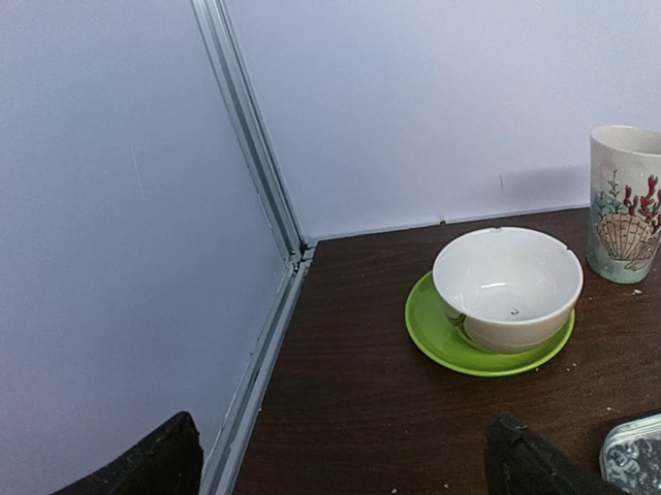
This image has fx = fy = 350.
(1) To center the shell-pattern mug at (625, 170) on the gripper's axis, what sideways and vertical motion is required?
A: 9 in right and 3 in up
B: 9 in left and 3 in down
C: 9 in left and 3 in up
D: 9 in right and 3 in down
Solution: A
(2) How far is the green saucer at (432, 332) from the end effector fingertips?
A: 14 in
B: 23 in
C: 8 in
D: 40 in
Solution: C
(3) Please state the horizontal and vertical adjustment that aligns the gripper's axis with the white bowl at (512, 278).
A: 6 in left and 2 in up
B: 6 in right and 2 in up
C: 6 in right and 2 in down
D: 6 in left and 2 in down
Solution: C
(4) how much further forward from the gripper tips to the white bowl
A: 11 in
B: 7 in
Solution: B
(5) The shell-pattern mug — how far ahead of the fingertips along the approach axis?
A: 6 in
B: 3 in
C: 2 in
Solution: A
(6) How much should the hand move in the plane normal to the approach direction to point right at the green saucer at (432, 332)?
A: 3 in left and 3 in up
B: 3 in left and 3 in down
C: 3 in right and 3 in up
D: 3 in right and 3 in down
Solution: D
